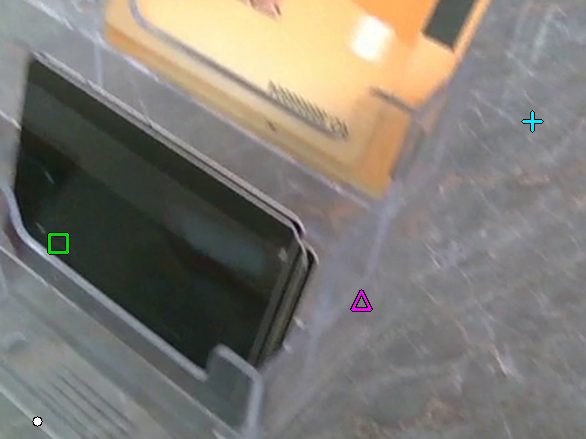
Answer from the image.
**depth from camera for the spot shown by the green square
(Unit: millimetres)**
Approximately 178 mm.

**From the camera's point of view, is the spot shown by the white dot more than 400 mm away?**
No.

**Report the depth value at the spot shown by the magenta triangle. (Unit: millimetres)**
Approximately 217 mm.

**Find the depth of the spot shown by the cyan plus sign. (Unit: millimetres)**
Approximately 278 mm.

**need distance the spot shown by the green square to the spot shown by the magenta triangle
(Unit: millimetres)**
Approximately 95 mm.

